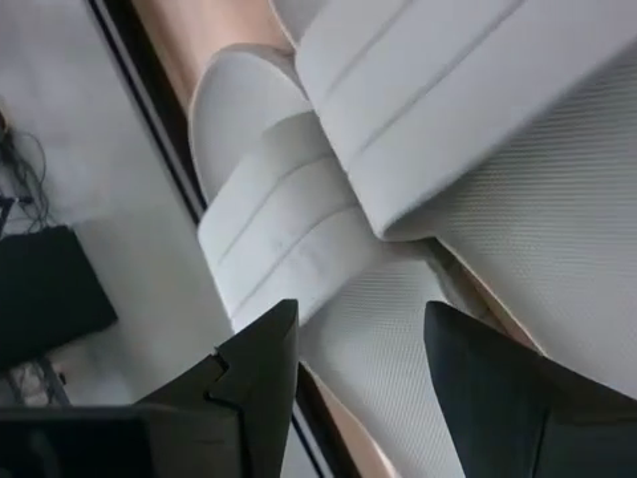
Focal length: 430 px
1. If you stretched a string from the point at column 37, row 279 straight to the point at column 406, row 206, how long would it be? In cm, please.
247.7 centimetres
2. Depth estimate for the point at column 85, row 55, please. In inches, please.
70.7 inches
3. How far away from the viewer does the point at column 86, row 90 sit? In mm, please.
1871 millimetres
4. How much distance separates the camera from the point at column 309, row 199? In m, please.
0.151 metres
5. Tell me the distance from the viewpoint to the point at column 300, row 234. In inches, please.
6.0 inches
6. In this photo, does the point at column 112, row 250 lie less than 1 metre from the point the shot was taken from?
no
